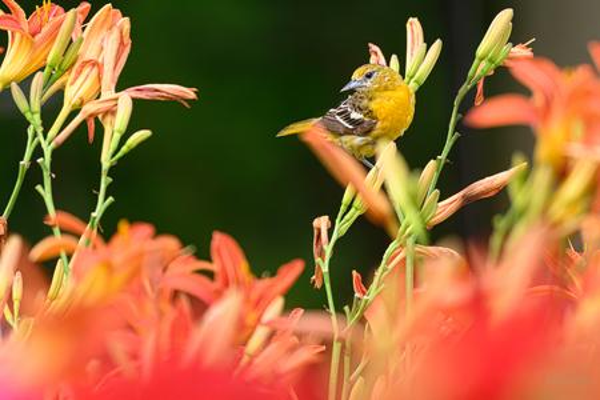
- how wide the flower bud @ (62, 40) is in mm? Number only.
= 13
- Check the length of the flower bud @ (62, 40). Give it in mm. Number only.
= 74
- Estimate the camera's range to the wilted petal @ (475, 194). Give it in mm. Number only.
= 810
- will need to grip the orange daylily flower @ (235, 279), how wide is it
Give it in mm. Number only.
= 99
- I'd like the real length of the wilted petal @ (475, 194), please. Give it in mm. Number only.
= 104
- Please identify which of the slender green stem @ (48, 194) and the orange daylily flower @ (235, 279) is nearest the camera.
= orange daylily flower
